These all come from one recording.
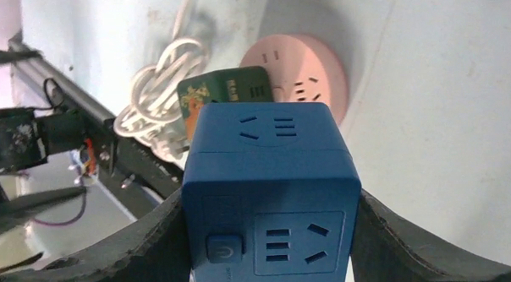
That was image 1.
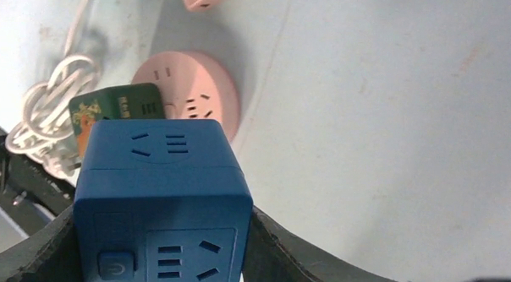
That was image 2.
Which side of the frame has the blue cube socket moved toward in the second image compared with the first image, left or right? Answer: left
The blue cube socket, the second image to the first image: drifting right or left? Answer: right
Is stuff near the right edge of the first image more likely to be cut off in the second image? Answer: no
